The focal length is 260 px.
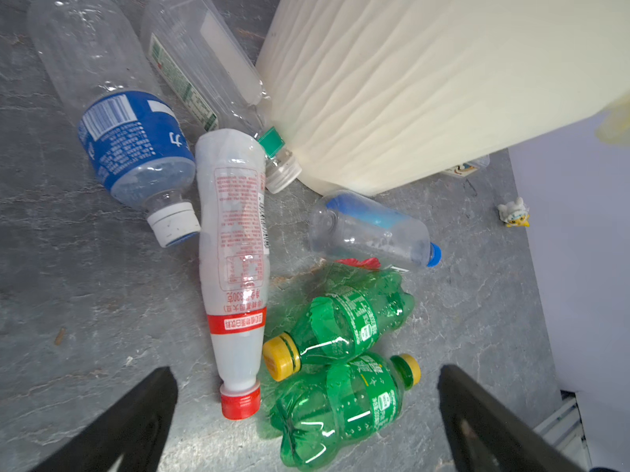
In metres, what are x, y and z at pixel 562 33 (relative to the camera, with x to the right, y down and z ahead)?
(0.109, -0.085, 0.122)

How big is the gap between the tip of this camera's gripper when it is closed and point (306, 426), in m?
0.134

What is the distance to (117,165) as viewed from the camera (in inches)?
6.22

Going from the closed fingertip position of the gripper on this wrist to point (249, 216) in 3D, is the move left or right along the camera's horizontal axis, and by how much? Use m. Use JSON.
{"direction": "left", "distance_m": 0.044}

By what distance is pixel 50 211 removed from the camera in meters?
0.177

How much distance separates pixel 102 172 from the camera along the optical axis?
0.162 m

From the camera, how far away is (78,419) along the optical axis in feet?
0.549

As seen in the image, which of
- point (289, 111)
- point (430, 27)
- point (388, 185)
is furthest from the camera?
point (388, 185)

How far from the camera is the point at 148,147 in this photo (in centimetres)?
16.2

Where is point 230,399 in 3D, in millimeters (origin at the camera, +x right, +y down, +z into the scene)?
(-63, 114, 197)

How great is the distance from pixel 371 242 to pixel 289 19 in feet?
0.633

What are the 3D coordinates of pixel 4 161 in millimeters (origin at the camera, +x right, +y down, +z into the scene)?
(-210, -47, 168)

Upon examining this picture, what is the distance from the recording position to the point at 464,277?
18.11 inches

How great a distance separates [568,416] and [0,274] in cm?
90.2

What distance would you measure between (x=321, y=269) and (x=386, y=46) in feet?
0.662

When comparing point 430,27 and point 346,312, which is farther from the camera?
point 346,312

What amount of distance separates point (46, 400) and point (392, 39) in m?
0.297

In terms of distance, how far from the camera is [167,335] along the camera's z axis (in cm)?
20.4

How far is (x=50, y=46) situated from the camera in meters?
0.159

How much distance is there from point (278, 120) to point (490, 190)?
1.711 feet

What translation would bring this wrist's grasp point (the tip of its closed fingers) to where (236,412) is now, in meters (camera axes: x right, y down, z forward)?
(-0.053, 0.073, 0.102)

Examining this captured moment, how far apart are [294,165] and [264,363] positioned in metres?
0.175

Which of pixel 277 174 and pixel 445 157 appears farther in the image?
pixel 277 174

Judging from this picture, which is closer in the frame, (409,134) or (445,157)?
(409,134)

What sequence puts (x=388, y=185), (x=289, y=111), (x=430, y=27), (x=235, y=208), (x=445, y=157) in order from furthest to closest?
(x=388, y=185) → (x=289, y=111) → (x=445, y=157) → (x=235, y=208) → (x=430, y=27)

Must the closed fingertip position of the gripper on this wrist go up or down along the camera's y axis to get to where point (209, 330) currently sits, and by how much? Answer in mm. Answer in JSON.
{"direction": "down", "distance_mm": 25}

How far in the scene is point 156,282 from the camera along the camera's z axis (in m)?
0.206
